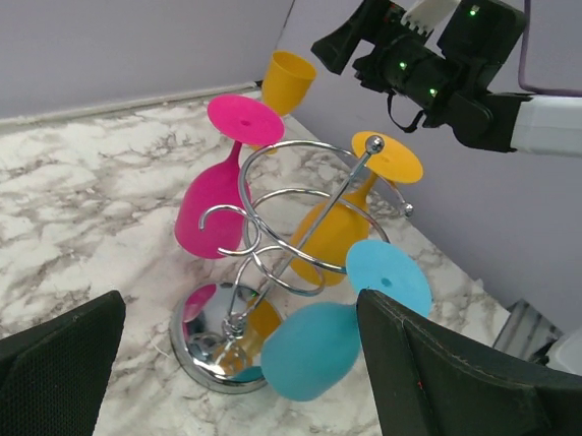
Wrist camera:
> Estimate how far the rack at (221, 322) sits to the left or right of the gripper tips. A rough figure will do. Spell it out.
left by four centimetres
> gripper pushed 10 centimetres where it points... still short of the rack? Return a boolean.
true
